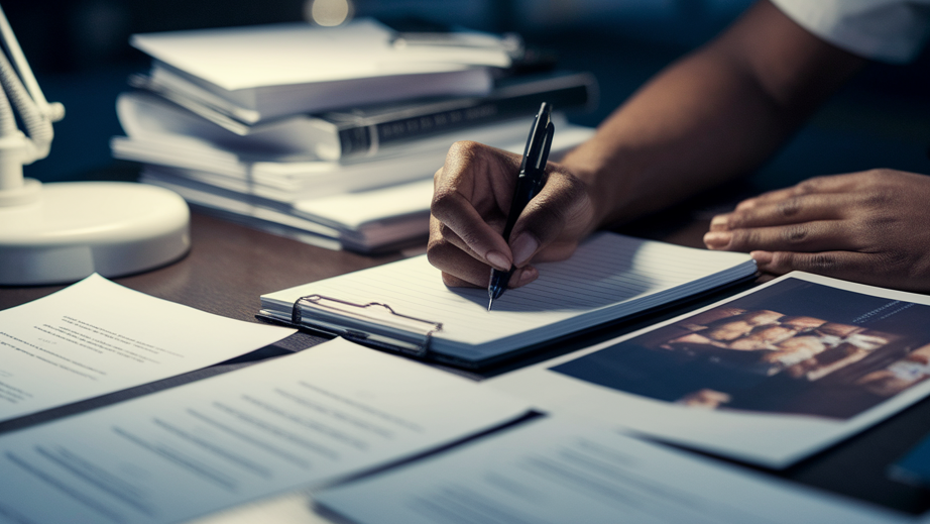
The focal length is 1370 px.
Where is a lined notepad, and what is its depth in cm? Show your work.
Location: (527, 306)
Endpoints: (263, 314), (756, 272)
Span in the image = sqrt((756 - 263)^2 + (314 - 272)^2) = 495 px
Actual span: about 28.3 cm
Depth = focal length * actual span / span in the image = 1370 * 28.3 / 495 = 78.3 cm
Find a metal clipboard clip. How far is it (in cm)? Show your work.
Location: (373, 313)
Endpoints: (291, 306), (433, 338)
Span in the image = sqrt((433 - 291)^2 + (338 - 306)^2) = 146 px
Actual span: about 7.7 cm
Depth = focal length * actual span / span in the image = 1370 * 7.7 / 146 = 72.3 cm
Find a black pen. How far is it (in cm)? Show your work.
Location: (525, 189)
Endpoints: (488, 308), (550, 106)
Span in the image = sqrt((550 - 488)^2 + (308 - 106)^2) = 211 px
Actual span: about 13.1 cm
Depth = focal length * actual span / span in the image = 1370 * 13.1 / 211 = 85.1 cm
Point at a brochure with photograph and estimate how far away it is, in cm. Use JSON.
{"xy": [779, 364], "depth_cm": 68.2}
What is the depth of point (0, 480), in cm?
59.0
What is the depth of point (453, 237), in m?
0.799
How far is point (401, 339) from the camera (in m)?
0.715
